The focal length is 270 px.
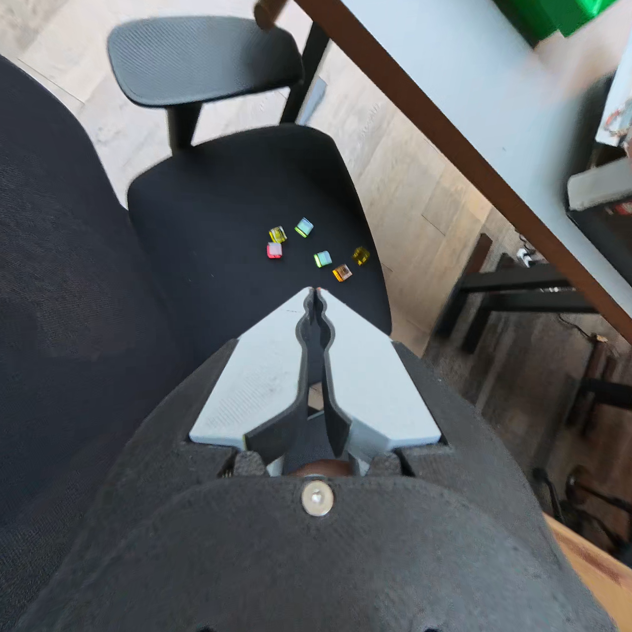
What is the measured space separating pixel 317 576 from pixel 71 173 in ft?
1.144

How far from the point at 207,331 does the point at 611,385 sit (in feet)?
7.439

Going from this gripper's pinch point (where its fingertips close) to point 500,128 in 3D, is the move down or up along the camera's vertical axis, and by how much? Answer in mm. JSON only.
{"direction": "up", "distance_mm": 202}

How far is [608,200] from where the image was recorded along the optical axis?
0.312 meters

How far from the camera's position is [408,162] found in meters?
1.177

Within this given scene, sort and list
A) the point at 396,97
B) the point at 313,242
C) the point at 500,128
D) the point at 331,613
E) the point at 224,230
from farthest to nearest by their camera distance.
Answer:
the point at 313,242 > the point at 224,230 > the point at 500,128 > the point at 396,97 > the point at 331,613

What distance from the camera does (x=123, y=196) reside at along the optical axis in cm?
82.9

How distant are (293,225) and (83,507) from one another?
0.495 m

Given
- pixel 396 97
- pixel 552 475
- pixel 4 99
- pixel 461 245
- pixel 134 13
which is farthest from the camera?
pixel 552 475

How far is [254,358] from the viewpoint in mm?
88

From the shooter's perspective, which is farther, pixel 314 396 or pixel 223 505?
pixel 314 396

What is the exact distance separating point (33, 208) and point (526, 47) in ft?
1.754

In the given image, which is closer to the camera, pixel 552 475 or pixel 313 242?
pixel 313 242

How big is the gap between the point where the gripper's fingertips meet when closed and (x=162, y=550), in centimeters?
12.4

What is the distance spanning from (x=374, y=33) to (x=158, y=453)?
0.359 metres

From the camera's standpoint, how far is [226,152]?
48.8 cm

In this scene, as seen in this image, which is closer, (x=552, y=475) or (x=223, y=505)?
(x=223, y=505)

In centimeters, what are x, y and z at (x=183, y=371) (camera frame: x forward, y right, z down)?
(32.2, -16.1, 6.7)

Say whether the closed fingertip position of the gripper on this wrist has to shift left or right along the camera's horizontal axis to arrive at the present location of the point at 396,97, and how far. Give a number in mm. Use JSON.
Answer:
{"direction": "right", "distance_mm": 87}

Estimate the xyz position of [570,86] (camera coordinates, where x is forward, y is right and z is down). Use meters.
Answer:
(0.346, 0.332, -0.300)

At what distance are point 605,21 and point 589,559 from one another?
34.66 inches

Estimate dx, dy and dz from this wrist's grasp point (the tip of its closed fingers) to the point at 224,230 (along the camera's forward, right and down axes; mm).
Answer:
(355, -174, -150)

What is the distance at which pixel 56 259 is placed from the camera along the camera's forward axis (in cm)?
20.1

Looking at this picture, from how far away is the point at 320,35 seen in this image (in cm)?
57.6

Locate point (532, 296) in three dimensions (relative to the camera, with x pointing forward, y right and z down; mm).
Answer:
(1163, 950, -84)

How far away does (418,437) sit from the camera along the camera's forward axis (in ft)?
0.211

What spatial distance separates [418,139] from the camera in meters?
1.189
